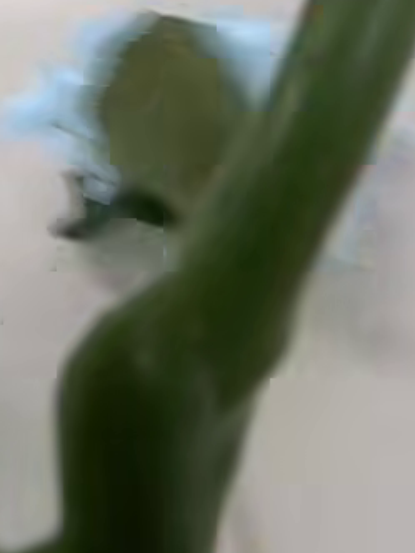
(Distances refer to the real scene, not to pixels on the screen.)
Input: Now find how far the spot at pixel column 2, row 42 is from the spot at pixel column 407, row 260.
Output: 346 mm
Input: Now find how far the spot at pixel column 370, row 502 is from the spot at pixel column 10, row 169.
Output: 305 mm
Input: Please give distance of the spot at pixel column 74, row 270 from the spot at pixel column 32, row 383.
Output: 71 mm
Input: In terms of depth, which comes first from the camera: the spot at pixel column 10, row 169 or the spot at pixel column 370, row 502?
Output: the spot at pixel column 370, row 502
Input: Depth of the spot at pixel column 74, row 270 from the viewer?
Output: 384 mm
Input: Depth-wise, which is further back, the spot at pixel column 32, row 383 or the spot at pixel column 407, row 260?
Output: the spot at pixel column 32, row 383
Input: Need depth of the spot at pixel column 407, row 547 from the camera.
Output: 265 mm
